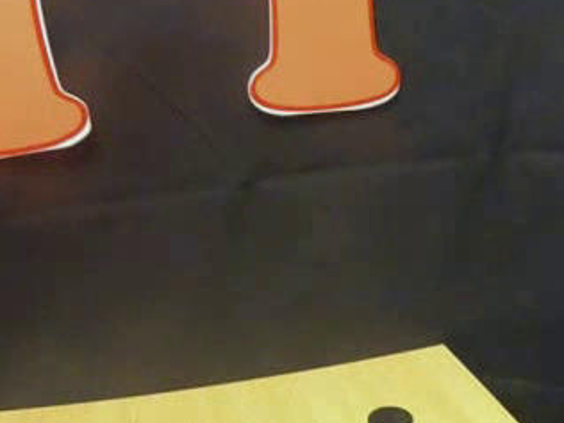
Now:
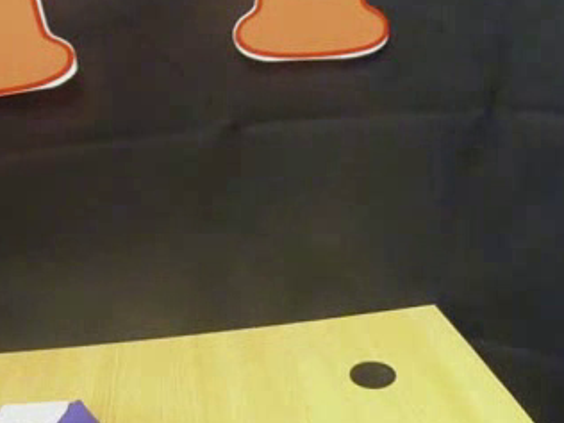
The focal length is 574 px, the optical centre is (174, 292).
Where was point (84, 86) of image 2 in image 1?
[98, 144]
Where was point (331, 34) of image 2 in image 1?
[344, 85]
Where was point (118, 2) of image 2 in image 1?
[131, 56]
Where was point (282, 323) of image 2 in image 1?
[296, 370]
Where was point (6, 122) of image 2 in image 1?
[18, 182]
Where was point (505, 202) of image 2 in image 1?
[512, 241]
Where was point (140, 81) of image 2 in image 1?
[154, 137]
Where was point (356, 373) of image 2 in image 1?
[373, 419]
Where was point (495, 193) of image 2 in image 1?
[502, 233]
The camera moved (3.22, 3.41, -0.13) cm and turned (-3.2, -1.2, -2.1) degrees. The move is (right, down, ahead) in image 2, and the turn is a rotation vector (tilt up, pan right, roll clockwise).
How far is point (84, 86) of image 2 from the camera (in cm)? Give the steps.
In image 1: (98, 144)
Lens distortion: too large to triangulate
Depth ≈ 52.5 cm
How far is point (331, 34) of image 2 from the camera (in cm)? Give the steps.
In image 1: (344, 85)
Lens distortion: too large to triangulate
Depth ≈ 49.6 cm
